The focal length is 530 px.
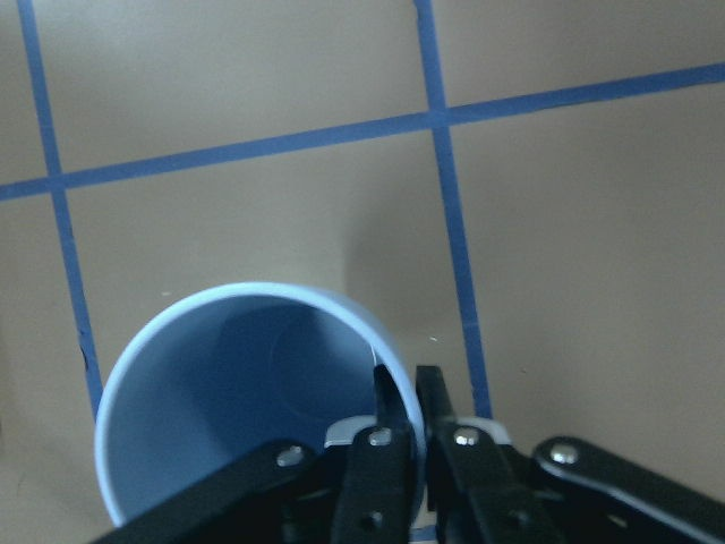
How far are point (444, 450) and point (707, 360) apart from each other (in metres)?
0.247

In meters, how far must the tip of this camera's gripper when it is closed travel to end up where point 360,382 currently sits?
0.091

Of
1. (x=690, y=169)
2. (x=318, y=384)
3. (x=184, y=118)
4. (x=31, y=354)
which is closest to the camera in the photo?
(x=318, y=384)

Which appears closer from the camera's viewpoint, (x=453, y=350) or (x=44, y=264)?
(x=453, y=350)

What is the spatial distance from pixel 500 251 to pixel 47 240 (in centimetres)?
27.9

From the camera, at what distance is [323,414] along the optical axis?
25.2 cm

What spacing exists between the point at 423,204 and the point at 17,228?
0.256 metres

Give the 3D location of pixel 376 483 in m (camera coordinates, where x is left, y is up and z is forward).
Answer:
(-0.001, -0.039, 0.097)

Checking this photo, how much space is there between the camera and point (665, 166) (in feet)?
0.936

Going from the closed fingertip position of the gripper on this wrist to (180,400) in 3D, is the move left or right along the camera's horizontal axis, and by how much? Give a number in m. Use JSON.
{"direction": "left", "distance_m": 0.083}

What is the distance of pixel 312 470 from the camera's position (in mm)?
107

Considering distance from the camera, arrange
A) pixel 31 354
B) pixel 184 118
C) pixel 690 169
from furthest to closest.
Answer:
pixel 31 354
pixel 184 118
pixel 690 169

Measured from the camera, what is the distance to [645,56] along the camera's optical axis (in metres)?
0.282

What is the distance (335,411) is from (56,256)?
0.213 meters

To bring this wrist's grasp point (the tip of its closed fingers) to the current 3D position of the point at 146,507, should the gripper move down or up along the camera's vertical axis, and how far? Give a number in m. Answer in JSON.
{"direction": "down", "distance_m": 0.037}

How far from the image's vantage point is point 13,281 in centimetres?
33.8

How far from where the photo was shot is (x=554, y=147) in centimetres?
29.1

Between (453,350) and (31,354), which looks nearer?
(453,350)

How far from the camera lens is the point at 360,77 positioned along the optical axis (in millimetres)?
300

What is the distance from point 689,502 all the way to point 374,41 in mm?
272

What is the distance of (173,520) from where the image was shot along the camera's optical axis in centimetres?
8.9

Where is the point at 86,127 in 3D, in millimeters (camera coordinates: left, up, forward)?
(174, 87, 323)

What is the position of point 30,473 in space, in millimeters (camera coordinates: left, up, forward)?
(227, -134, 349)

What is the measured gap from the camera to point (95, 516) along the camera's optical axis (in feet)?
1.136

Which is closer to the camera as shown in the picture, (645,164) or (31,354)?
(645,164)

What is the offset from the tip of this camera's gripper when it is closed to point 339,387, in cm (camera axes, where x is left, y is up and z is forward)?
(2.7, -1.6, 9.1)

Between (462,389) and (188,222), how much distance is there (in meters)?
0.191
